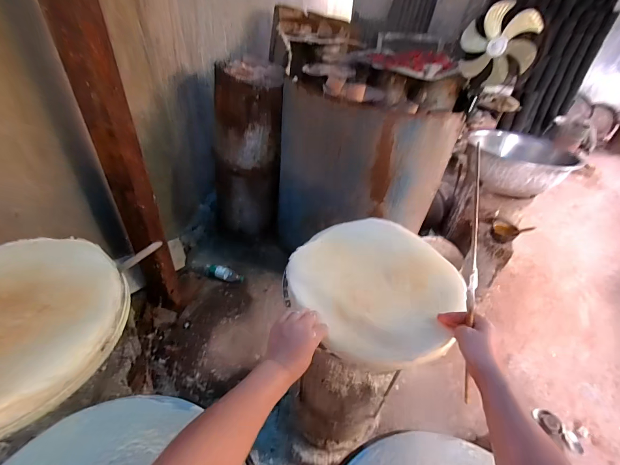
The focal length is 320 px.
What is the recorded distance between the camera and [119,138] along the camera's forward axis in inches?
40.19

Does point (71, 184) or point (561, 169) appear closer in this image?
point (71, 184)

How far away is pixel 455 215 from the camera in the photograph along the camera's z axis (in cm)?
197.1

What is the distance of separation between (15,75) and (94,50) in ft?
0.739

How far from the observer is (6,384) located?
1.595 ft

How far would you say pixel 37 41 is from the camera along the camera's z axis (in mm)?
889

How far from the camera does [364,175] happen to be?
54.07 inches

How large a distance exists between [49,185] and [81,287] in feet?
2.119

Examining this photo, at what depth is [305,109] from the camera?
1.327 meters

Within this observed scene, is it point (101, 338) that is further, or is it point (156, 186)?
point (156, 186)

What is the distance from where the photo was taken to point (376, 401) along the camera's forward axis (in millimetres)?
797

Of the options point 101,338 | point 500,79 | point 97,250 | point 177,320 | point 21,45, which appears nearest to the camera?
point 101,338

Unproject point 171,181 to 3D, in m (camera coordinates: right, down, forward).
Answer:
(-0.756, -0.279, 1.726)

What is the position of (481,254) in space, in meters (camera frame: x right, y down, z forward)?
(0.914, 0.119, 1.679)

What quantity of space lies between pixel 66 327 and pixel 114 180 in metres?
0.672

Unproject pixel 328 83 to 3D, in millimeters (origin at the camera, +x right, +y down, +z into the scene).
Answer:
(118, -933, 1983)

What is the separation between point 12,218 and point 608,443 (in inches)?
91.90

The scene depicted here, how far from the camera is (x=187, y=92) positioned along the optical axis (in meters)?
1.739

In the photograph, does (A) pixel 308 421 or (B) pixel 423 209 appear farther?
(B) pixel 423 209

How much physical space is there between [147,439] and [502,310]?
1.859 meters

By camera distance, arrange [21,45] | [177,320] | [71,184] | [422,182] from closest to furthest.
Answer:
[21,45]
[71,184]
[422,182]
[177,320]

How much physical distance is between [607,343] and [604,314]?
28.5 cm

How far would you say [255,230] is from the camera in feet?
6.610
